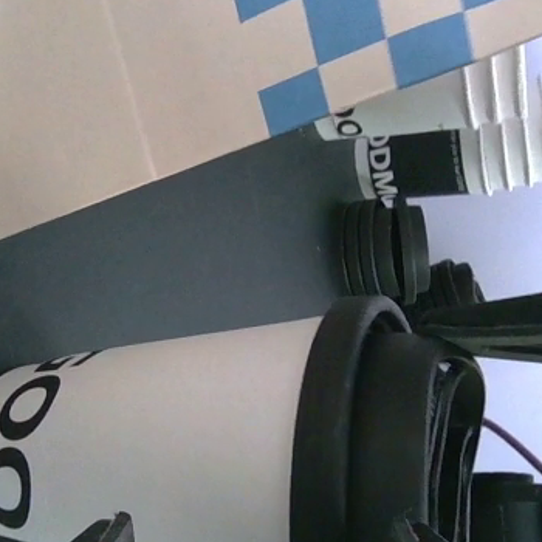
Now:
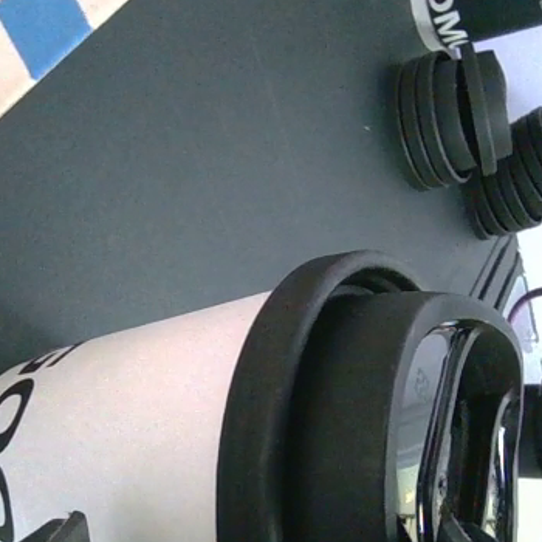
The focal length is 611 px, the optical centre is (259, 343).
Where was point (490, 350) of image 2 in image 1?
[465, 391]
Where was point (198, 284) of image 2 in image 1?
hidden
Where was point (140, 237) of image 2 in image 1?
[154, 293]
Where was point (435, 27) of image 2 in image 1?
[373, 180]
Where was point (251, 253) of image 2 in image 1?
[229, 328]
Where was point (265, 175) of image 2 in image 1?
[245, 267]
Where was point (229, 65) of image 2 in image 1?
[230, 174]
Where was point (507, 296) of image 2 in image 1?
hidden
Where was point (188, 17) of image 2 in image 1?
hidden
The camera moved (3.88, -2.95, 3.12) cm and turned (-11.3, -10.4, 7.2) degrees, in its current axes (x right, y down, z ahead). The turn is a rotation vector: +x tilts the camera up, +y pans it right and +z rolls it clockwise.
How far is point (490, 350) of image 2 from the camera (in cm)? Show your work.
In image 1: (465, 391)
Lens distortion: small
Without the rotation = (465, 391) rotated by (11.3, 10.4, -7.2) degrees = (598, 233)
Disparity in y = 233 - 350 = -117 px
Pixels from centre = 233 - 343 = -110 px
Depth = (focal length * move down - pixels from centre * move ahead) / disparity = (611 * (-2.95) - (-110) * 3.12) / (-117) = (-1802.45 - (-343.2)) / (-117) = -1459.25 / (-117) = 12.5 cm
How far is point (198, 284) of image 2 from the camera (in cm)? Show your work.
In image 1: hidden, so can't triangulate
Depth ≈ 23.9 cm
